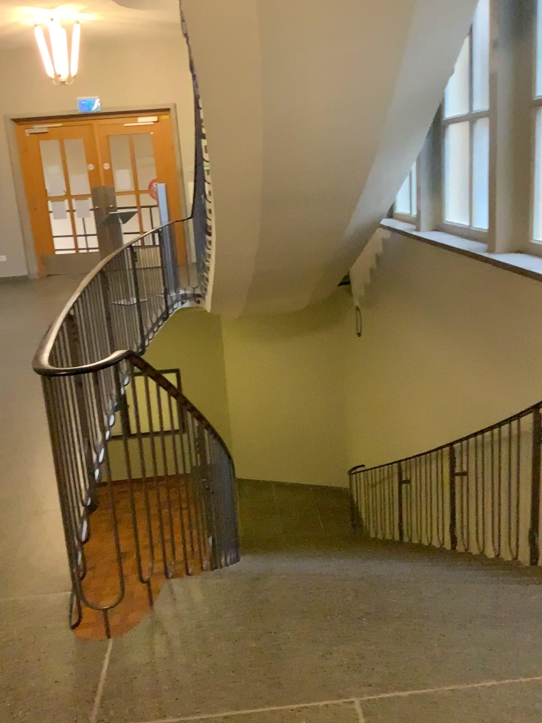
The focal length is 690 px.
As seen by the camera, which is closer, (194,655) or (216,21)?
(194,655)

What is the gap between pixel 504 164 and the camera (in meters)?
4.24

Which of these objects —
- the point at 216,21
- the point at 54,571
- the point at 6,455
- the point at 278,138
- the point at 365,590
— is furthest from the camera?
the point at 278,138

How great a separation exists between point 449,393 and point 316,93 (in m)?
2.31

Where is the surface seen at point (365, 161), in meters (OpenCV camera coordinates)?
(0.66, -1.40, 4.75)

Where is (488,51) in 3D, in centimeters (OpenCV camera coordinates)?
(134, -192, 419)

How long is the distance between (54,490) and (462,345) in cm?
292

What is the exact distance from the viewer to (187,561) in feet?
9.26

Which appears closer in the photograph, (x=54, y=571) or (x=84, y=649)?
(x=84, y=649)

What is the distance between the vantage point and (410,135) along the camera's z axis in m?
4.64

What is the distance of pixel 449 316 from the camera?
16.0ft

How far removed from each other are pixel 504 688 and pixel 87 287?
9.44ft

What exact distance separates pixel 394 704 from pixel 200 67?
330 cm

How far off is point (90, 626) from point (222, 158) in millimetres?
3136

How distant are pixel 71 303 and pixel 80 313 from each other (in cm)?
9

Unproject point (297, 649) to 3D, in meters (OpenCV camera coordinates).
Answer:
(0.08, 0.88, 2.13)

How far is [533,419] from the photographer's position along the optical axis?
12.7ft

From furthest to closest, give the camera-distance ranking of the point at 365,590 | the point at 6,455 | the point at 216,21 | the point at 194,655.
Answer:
the point at 6,455, the point at 216,21, the point at 365,590, the point at 194,655

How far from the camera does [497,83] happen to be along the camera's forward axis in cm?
416

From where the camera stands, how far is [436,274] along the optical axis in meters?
4.96

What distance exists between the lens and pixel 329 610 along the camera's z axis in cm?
231

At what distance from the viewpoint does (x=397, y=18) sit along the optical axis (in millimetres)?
3420
